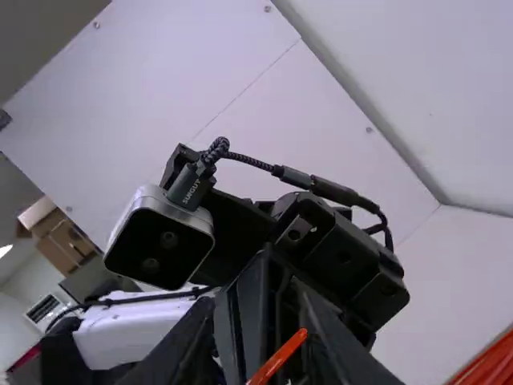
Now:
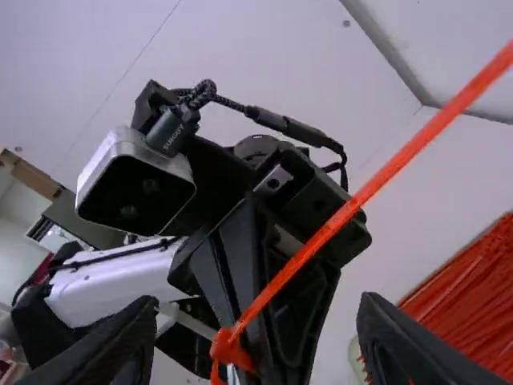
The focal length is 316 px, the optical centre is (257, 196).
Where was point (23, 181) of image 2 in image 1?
[44, 254]
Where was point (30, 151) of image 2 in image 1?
[77, 211]
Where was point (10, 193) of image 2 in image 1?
[26, 267]
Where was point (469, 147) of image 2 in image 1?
[490, 241]
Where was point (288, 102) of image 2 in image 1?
hidden
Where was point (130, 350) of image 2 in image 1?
on the gripper
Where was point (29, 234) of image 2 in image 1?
[29, 313]
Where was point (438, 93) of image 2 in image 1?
[454, 193]
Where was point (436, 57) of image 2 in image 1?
[449, 160]
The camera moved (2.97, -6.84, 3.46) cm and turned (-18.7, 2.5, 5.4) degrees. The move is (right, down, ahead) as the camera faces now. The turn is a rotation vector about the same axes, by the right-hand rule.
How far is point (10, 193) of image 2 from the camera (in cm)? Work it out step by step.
In image 1: (26, 267)
Lens distortion: small
Corrected for the turn = (26, 267) rotated by (18.7, -2.5, -5.4) degrees = (15, 185)
Parallax in y = 185 - 193 = -8 px, too small to triangulate
Depth: about 366.9 cm
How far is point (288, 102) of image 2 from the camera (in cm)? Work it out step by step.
In image 1: hidden, so can't triangulate
Depth: about 77.5 cm
